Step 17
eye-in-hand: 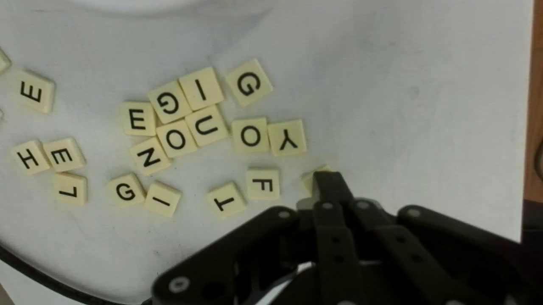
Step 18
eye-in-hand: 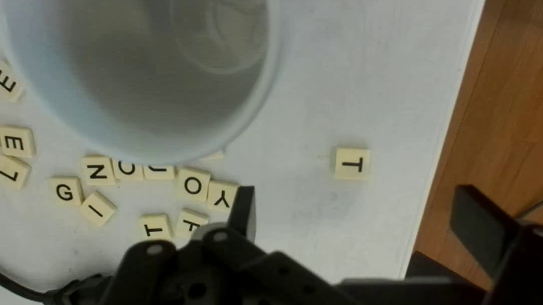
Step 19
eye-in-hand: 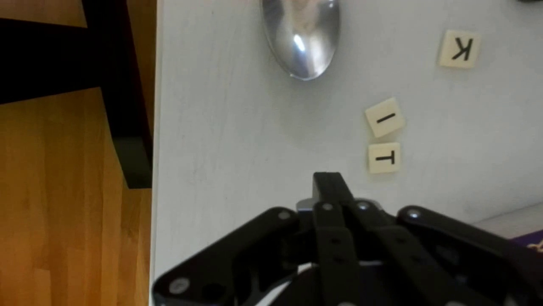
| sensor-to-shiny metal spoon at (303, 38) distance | 0.15 metres |
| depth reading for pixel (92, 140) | 0.85 metres |
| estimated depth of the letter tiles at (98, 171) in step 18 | 0.24 metres |
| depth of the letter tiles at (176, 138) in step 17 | 0.18 metres |
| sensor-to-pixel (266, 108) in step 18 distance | 0.21 metres |
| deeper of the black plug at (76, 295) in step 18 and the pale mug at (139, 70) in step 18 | the black plug |
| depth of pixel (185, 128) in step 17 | 0.17 metres |
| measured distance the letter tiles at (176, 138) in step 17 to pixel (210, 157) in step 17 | 0.02 metres |
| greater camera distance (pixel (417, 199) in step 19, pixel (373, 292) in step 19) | pixel (417, 199) in step 19 |
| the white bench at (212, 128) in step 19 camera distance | 0.19 metres |
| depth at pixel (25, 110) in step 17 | 0.18 metres |
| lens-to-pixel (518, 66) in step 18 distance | 0.73 metres |
